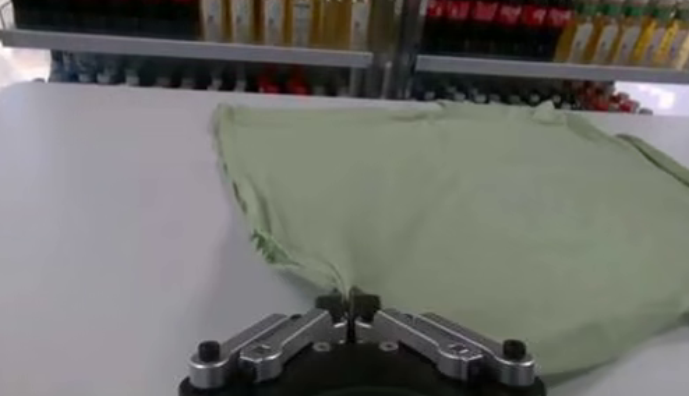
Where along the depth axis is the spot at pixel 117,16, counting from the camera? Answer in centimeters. About 104.8 centimeters
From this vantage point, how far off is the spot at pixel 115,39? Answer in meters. About 1.037 meters
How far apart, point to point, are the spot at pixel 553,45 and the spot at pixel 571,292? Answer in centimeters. About 113.5 centimeters
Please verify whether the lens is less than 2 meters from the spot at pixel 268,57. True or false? True
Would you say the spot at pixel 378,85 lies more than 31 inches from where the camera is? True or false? True
